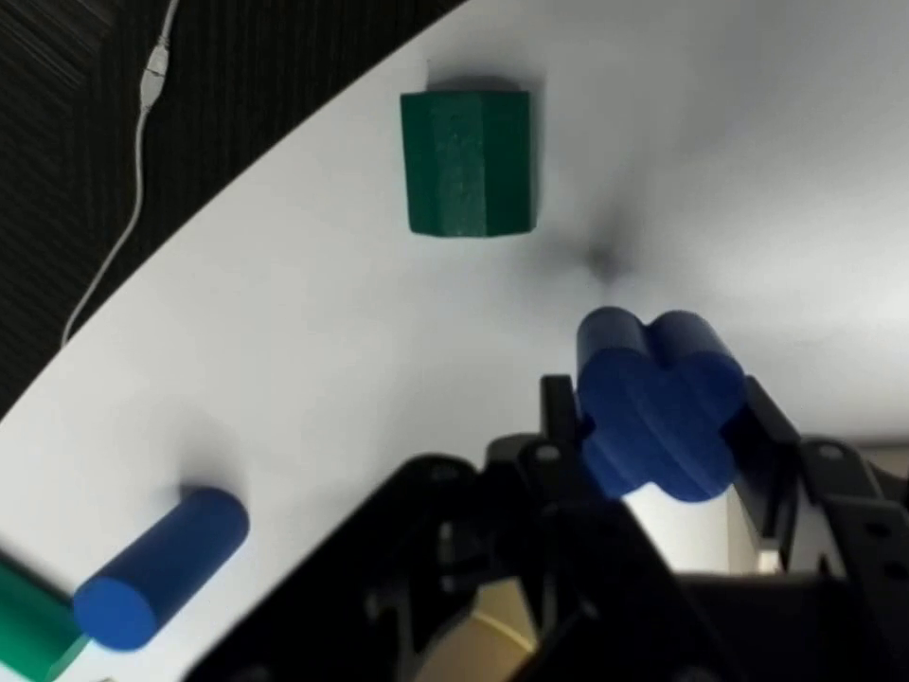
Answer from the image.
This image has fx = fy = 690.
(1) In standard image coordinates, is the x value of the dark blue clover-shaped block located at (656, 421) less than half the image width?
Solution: No
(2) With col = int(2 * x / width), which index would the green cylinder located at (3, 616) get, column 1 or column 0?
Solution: Column 0
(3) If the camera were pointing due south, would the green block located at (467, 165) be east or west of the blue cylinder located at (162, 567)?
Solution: West
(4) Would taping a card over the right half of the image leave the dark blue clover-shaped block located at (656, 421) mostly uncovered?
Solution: No
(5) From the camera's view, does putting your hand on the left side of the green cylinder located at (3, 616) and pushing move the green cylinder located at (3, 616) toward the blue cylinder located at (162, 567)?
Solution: Yes
